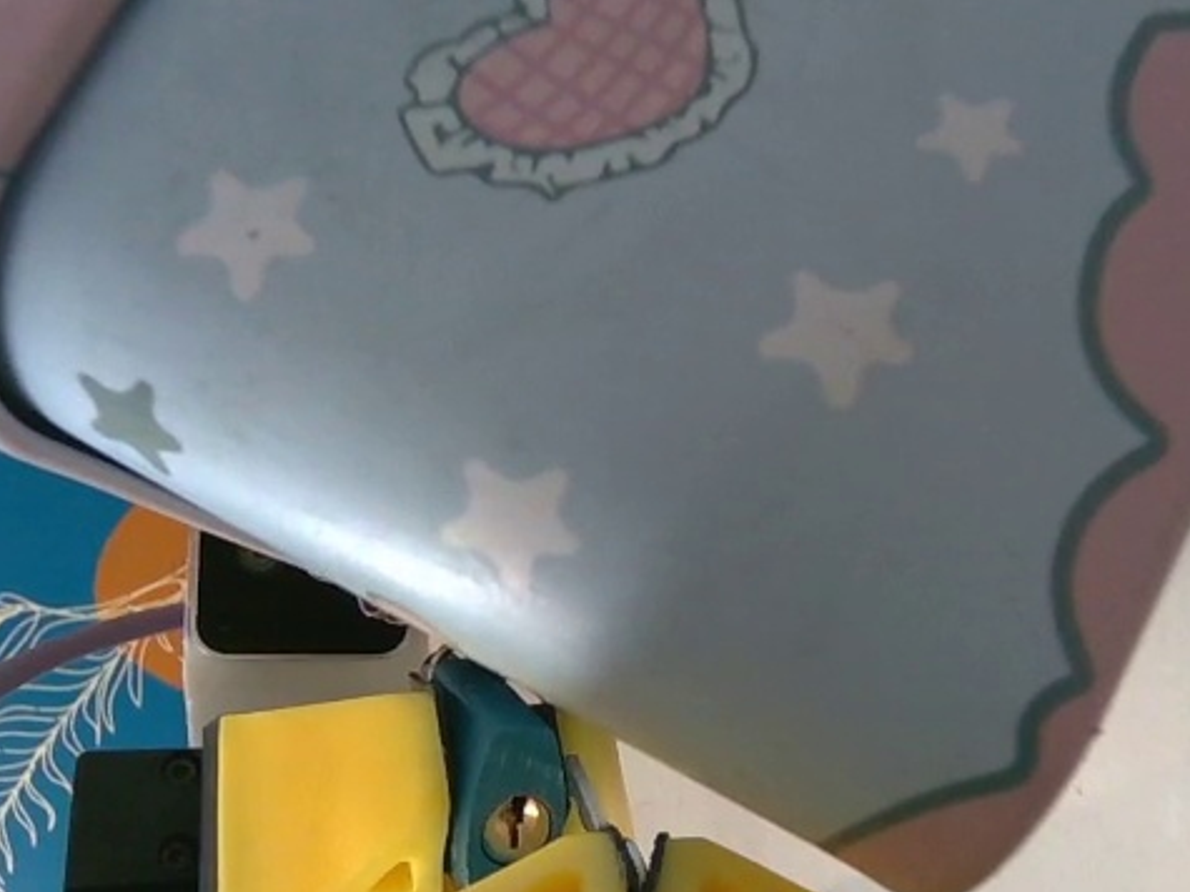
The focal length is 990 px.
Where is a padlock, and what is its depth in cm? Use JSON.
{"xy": [494, 767], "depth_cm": 10.7}
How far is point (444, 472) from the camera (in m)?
0.060
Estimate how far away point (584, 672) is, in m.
0.063
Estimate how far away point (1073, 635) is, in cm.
5.6
